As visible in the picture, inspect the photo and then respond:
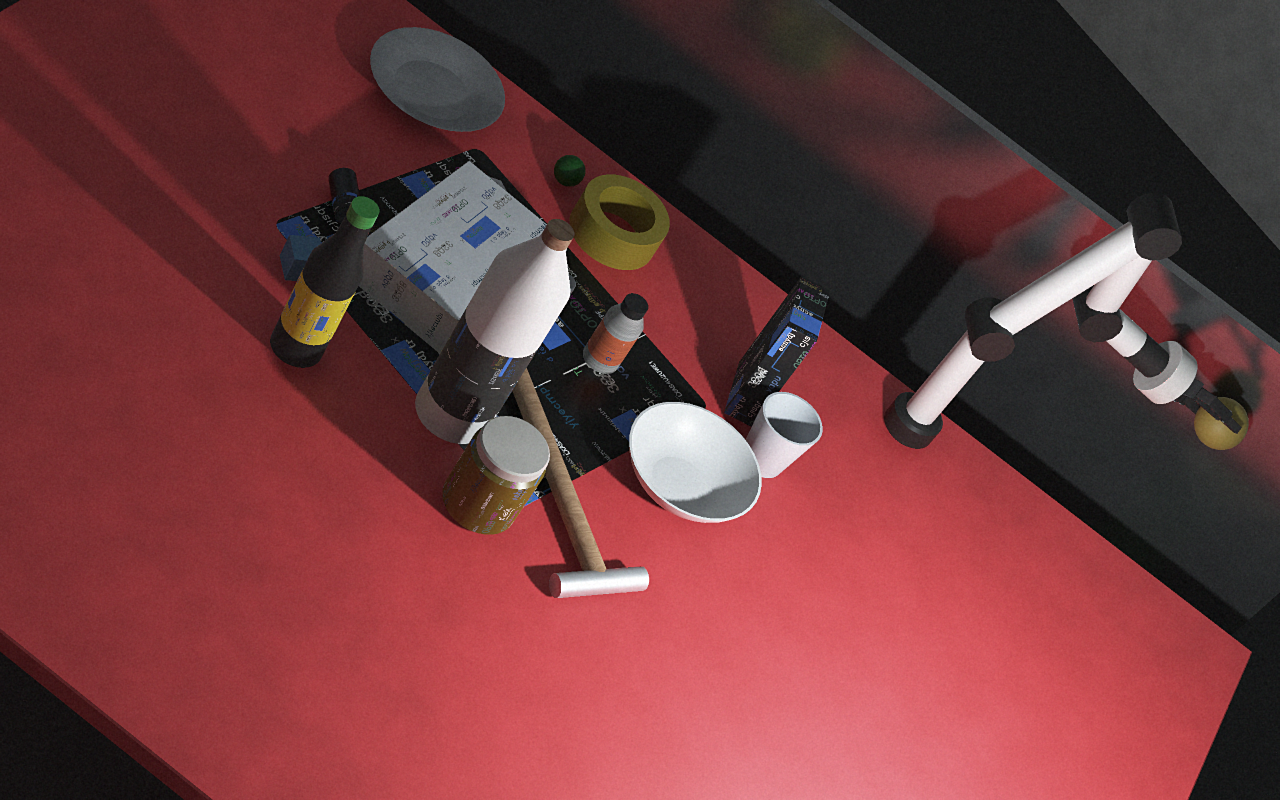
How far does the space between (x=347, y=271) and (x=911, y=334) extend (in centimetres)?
95.6

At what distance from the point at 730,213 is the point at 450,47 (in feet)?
1.503

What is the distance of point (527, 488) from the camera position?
2.334 m

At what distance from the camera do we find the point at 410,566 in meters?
2.323

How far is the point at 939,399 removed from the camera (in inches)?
107.02

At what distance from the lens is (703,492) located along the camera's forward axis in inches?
100.93

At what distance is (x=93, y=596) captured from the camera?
7.013ft

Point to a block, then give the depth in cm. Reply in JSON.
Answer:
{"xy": [296, 255], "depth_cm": 247.6}

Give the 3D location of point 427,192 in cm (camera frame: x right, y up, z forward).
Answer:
(-24.8, 24.2, 259.3)

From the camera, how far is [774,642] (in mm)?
2474

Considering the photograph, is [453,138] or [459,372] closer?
[459,372]

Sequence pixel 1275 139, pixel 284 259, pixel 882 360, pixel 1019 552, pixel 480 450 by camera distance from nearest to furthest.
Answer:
1. pixel 480 450
2. pixel 284 259
3. pixel 1019 552
4. pixel 882 360
5. pixel 1275 139

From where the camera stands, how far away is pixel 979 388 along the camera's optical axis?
9.833ft

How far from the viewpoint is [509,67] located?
3085 mm

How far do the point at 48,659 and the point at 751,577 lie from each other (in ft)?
2.663

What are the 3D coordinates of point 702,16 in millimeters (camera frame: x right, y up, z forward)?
(81, 498, 2893)

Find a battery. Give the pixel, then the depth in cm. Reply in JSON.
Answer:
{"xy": [342, 191], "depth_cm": 257.9}

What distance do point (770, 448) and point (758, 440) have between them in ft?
0.060

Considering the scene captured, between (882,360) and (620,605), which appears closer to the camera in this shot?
(620,605)
